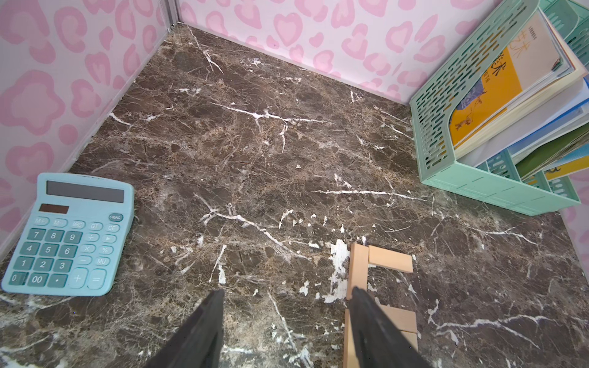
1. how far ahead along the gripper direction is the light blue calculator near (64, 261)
Roughly 131 mm.
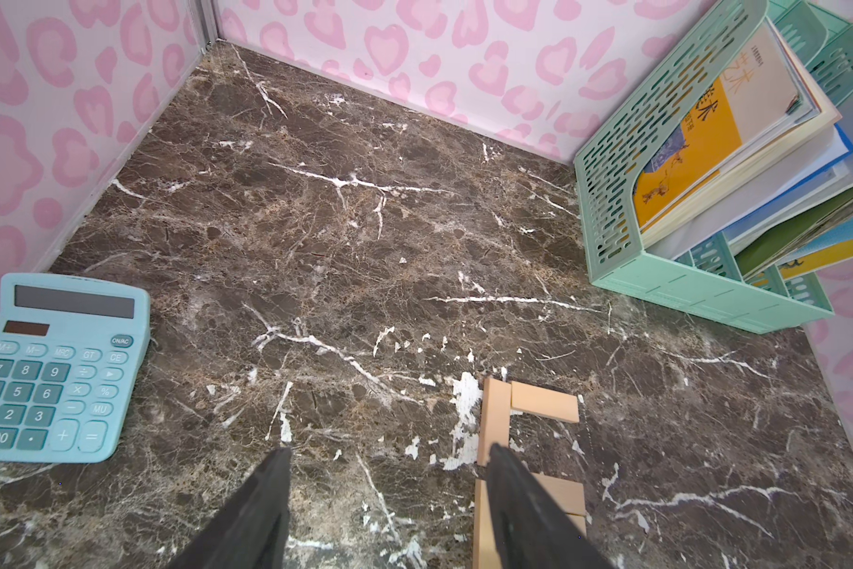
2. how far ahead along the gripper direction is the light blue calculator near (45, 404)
Roughly 133 mm.
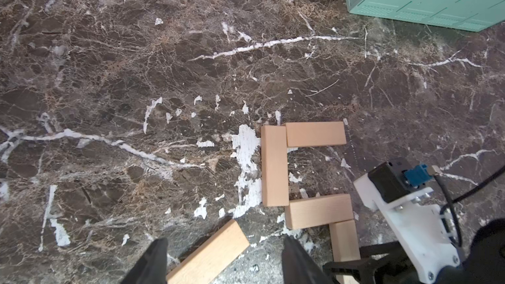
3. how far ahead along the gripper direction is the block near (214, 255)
Roughly 84 mm.
